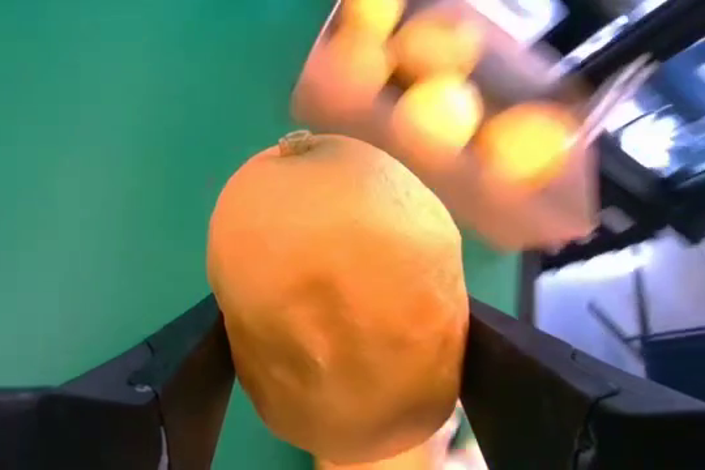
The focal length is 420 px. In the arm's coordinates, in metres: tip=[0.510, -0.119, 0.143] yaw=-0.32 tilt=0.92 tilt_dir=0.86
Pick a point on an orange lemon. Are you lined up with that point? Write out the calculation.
Orange lemon: at (336, 294)
Where the gripper would land, going straight down: (331, 313)
Offset right in the picture ≈ -0.018 m
Offset up in the picture ≈ -0.008 m (as if seen from straight overhead; perspective puts the point's pixel above the landing spot)
Picture right, in the arm's axes = (cos(yaw), sin(yaw)) = (cos(-0.32), sin(-0.32)) = (0.949, -0.315)
Picture up, in the arm's axes = (-sin(yaw), cos(yaw)) = (0.315, 0.949)
Move = offset right × picture right + offset up × picture up = -0.018 × (0.949, -0.315) + (-0.008) × (0.315, 0.949) = (-0.020, -0.002) m
Target = tip + move = (0.510, -0.119) + (-0.020, -0.002) = (0.490, -0.121) m
Length of the move = √((-0.020)² + (-0.002)²) = 0.02010 m
Lined up (within 0.02 m)? 0.02010 ≥ 0.02, so no
